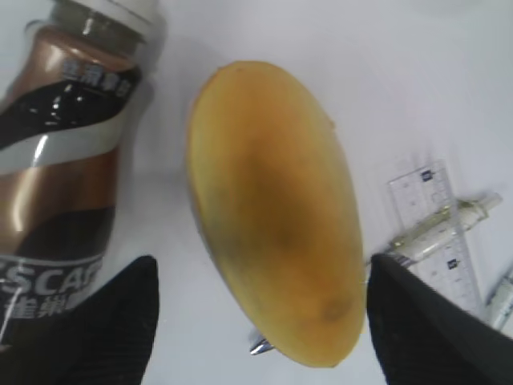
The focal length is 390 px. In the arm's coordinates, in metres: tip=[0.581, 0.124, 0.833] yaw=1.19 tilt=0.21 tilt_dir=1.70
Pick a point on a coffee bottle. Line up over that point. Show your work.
Coffee bottle: at (68, 153)
Where the gripper would land: (259, 271)
Error right in the picture: about -0.059 m
Error up in the picture: about 0.036 m
Picture right, in the arm's axes = (cos(yaw), sin(yaw)) = (cos(1.19), sin(1.19)) = (0.372, 0.928)
Picture up, in the arm's axes = (-sin(yaw), cos(yaw)) = (-0.928, 0.372)
Move = error right * picture right + error up * picture up = -0.059 * (0.372, 0.928) + 0.036 * (-0.928, 0.372) = (-0.055, -0.041) m
Target = tip + move = (0.581, 0.124) + (-0.055, -0.041) = (0.526, 0.083) m
Length of the move = sqrt((-0.055)^2 + (-0.041)^2) = 0.069 m
Lined up before the move (within 0.02 m)? 0.069 >= 0.02, so no
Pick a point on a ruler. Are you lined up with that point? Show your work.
Ruler: at (433, 233)
Where the gripper would land: (259, 271)
Error right in the picture: about 0.095 m
Error up in the picture: about -0.014 m, after correcting for the viewing angle (in raw pixels, the point is above the landing spot)
Picture right, in the arm's axes = (cos(yaw), sin(yaw)) = (cos(1.19), sin(1.19)) = (0.372, 0.928)
Picture up, in the arm's axes = (-sin(yaw), cos(yaw)) = (-0.928, 0.372)
Move = error right * picture right + error up * picture up = 0.095 * (0.372, 0.928) + (-0.014) * (-0.928, 0.372) = (0.048, 0.083) m
Target = tip + move = (0.581, 0.124) + (0.048, 0.083) = (0.629, 0.207) m
Length of the move = sqrt(0.048^2 + 0.083^2) = 0.096 m
Lined up (within 0.02 m)? 0.096 >= 0.02, so no
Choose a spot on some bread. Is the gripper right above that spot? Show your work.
Bread: at (272, 212)
Where the gripper would land: (259, 271)
Error right in the picture: about 0.004 m
Error up in the picture: about 0.020 m
Picture right, in the arm's axes = (cos(yaw), sin(yaw)) = (cos(1.19), sin(1.19)) = (0.372, 0.928)
Picture up, in the arm's axes = (-sin(yaw), cos(yaw)) = (-0.928, 0.372)
Move = error right * picture right + error up * picture up = 0.004 * (0.372, 0.928) + 0.020 * (-0.928, 0.372) = (-0.017, 0.011) m
Target = tip + move = (0.581, 0.124) + (-0.017, 0.011) = (0.564, 0.135) m
Length of the move = sqrt((-0.017)^2 + 0.011^2) = 0.02025 m
Lined up (within 0.02 m)? 0.02025 >= 0.02, so no
